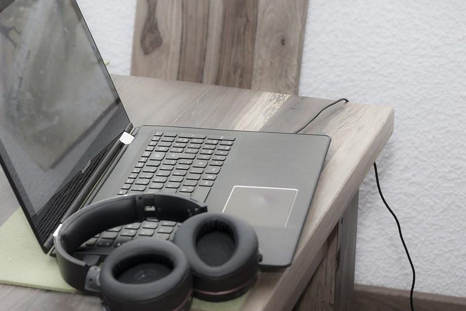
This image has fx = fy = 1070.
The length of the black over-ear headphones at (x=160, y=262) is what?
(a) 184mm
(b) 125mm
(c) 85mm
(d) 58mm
(a)
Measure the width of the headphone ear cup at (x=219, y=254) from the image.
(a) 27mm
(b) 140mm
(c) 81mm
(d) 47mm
(c)
